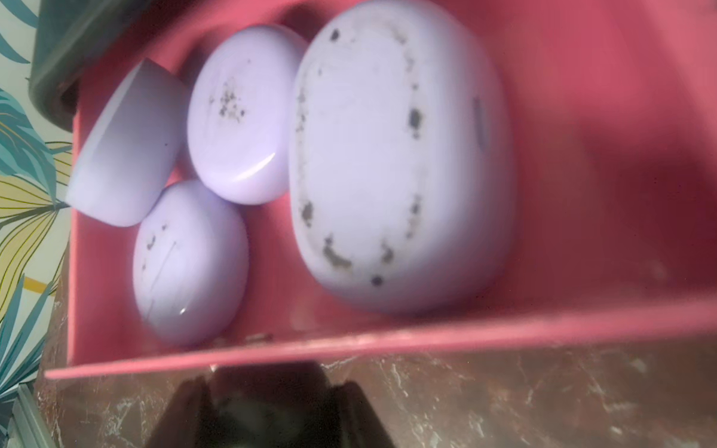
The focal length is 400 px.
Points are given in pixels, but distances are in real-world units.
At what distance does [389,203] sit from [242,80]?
0.167 feet

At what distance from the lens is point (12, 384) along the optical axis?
551 millimetres

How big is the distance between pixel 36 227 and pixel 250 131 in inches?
25.11

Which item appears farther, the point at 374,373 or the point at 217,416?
the point at 374,373

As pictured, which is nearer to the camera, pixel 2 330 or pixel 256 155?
pixel 256 155

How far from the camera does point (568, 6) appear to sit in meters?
0.083

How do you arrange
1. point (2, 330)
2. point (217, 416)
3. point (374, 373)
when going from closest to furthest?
point (217, 416), point (374, 373), point (2, 330)

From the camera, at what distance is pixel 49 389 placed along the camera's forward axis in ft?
1.628

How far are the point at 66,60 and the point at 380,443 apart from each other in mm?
134

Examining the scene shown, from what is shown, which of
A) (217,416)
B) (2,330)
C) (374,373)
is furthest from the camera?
(2,330)

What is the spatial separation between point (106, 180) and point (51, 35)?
0.200 ft

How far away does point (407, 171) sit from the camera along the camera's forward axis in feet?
0.238

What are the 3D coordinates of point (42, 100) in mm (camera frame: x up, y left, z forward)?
(43, 119, 126)

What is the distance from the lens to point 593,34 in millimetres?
81

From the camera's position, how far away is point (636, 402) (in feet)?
0.635

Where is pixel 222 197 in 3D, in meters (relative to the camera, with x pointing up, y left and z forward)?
(0.007, 0.038, 0.106)

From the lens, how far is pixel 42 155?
0.517 meters

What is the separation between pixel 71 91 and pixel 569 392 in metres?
0.235

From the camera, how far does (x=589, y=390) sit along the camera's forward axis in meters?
0.201

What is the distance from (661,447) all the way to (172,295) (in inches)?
7.33

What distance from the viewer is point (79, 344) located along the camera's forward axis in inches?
4.82

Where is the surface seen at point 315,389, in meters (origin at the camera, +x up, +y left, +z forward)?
(-0.032, 0.010, 0.090)
